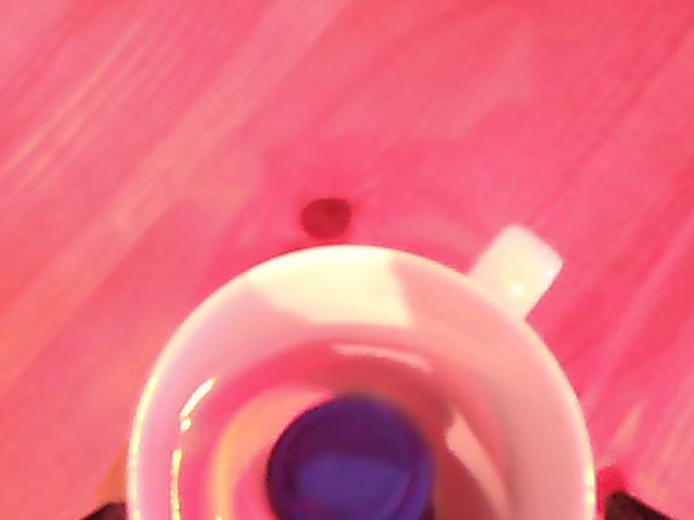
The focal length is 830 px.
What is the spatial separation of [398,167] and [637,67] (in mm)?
86

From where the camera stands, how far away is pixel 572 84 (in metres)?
0.269

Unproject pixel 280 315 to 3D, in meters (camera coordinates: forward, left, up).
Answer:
(0.157, 0.013, -0.011)

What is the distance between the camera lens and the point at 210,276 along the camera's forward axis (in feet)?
0.765

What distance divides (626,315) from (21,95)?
186 mm

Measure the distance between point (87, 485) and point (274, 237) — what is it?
8.5 cm

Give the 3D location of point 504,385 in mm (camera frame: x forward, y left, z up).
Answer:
(166, -31, -25)

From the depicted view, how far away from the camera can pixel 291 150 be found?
0.250 metres

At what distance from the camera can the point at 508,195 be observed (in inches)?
9.95

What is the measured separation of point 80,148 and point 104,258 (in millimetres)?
34

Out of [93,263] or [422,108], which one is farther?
[422,108]

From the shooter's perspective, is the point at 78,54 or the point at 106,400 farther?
the point at 78,54

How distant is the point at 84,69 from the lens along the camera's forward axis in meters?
0.251

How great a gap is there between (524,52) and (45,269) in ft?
0.523

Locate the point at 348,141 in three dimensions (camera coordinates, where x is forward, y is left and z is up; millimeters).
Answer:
(253, 0, 35)

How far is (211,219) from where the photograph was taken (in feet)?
0.785

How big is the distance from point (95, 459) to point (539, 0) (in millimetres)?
196

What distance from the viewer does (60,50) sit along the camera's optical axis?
0.828 feet

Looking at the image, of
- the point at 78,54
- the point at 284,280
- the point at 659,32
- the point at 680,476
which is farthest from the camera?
the point at 659,32

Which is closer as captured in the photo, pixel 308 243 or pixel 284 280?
pixel 284 280

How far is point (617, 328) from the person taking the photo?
9.51 inches

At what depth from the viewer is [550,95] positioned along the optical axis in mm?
266

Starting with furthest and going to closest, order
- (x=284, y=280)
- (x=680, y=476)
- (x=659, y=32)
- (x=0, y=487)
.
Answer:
(x=659, y=32) > (x=680, y=476) > (x=0, y=487) > (x=284, y=280)
